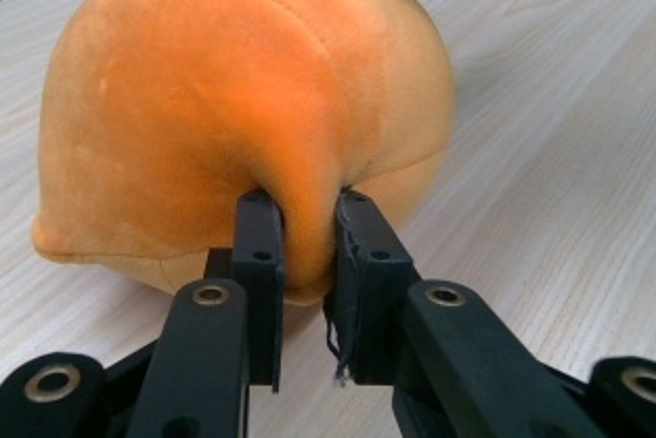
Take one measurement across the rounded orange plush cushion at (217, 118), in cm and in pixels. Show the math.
Actual size ≈ 10.9 cm
Opposite edges: (42, 101), (447, 141)
Apparent size = √((447 − 42)² + (141 − 101)²) = 407 px
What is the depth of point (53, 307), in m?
0.18
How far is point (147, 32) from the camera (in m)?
0.09
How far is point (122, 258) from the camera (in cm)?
13.4
